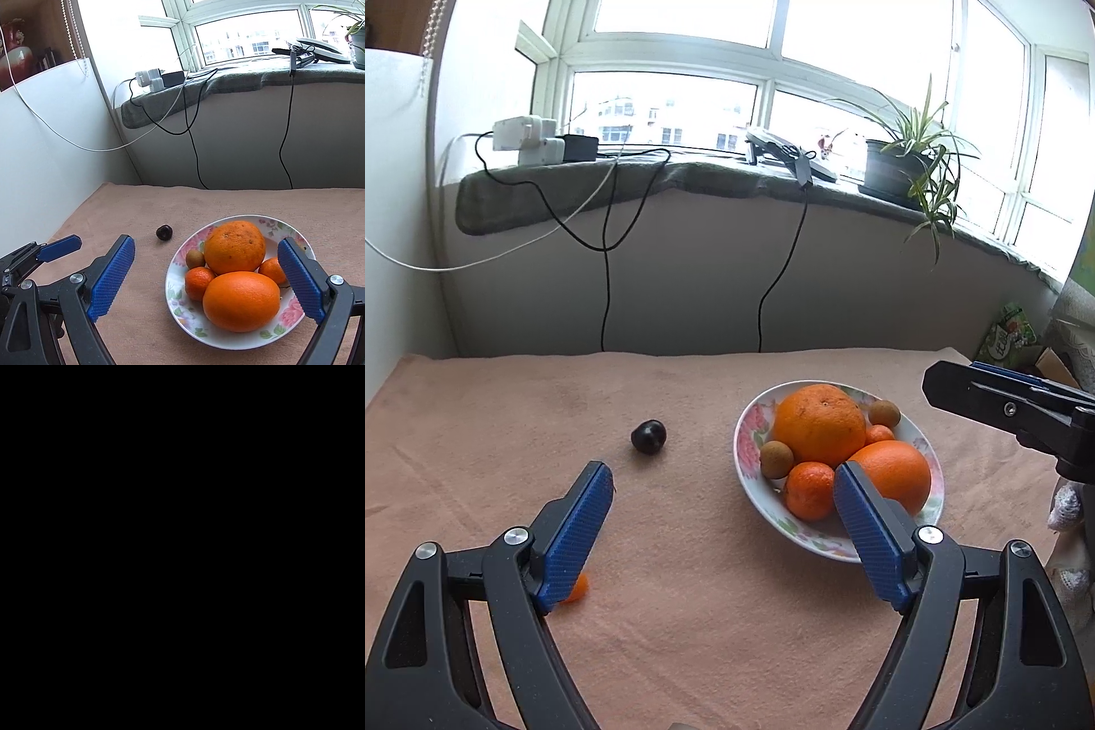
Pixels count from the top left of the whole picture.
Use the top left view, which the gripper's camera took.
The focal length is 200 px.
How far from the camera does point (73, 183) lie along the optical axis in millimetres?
490

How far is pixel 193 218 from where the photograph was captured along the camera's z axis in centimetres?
34.1

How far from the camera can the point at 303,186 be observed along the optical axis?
433 mm

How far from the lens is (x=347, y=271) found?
158 mm

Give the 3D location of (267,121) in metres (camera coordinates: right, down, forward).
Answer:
(0.183, -0.136, 0.388)

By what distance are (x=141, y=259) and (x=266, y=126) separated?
371mm

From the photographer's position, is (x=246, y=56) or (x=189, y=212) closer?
(x=189, y=212)

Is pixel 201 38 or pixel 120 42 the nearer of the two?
pixel 120 42

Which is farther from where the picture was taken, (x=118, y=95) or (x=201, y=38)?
(x=201, y=38)

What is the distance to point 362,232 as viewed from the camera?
0.185 meters

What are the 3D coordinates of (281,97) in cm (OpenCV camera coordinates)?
(20.1, -18.1, 34.5)

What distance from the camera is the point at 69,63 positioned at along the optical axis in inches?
16.71

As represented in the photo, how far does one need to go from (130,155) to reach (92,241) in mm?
365

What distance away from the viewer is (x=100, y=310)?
67 millimetres

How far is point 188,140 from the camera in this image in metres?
0.512

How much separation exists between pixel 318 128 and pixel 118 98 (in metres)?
0.583

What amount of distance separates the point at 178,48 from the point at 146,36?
0.295m
